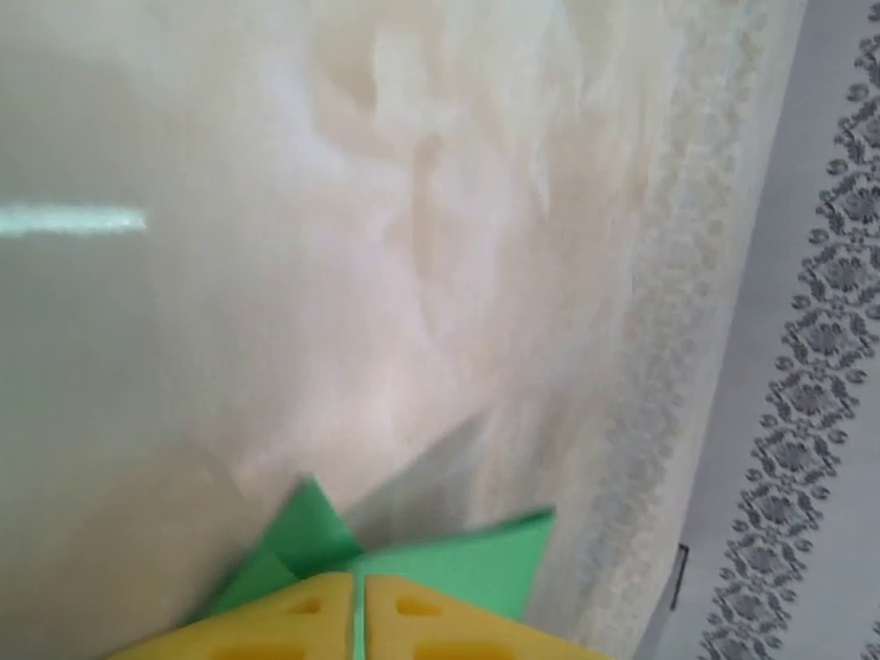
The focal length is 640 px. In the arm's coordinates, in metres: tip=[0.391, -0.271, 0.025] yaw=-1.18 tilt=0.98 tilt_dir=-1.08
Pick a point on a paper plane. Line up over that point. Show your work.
Paper plane: at (470, 564)
Where the gripper would land: (317, 583)
Gap right in the picture ≈ 0.044 m
Gap up in the picture ≈ -0.022 m (measured in the arm's xy plane; from this camera angle, the point appears above the landing spot)
Picture right, in the arm's axes = (cos(yaw), sin(yaw)) = (cos(-1.18), sin(-1.18)) = (0.381, -0.925)
Picture up, in the arm's axes = (-sin(yaw), cos(yaw)) = (0.925, 0.381)
Move = gap right × picture right + gap up × picture up = 0.044 × (0.381, -0.925) + (-0.022) × (0.925, 0.381) = (-0.004, -0.049) m
Goal = tip + move = (0.391, -0.271) + (-0.004, -0.049) = (0.387, -0.320) m
Length of the move = √((-0.004)² + (-0.049)²) = 0.049 m
Lined up before the move (within 0.02 m)? 0.049 ≥ 0.02, so no
